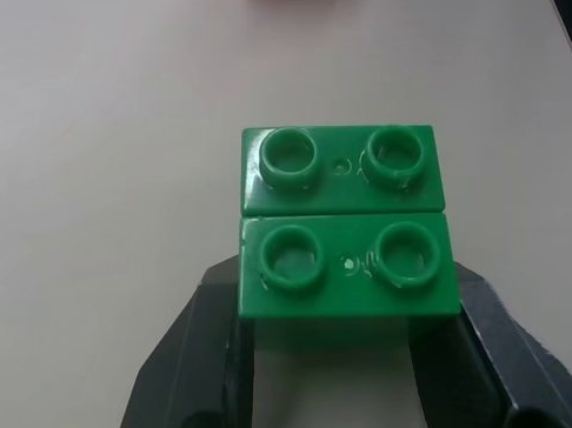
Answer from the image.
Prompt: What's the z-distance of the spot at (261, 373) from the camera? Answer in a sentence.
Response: The depth is 3 inches.

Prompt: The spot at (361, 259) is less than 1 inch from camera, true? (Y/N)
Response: N

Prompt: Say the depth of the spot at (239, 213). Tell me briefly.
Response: Estimated at 4 inches.

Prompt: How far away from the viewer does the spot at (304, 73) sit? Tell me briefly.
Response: Close to 5 inches.

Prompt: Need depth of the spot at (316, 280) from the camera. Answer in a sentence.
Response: It's about 3 inches away.

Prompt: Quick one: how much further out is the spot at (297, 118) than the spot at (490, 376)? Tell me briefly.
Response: Around 2 inches deeper.

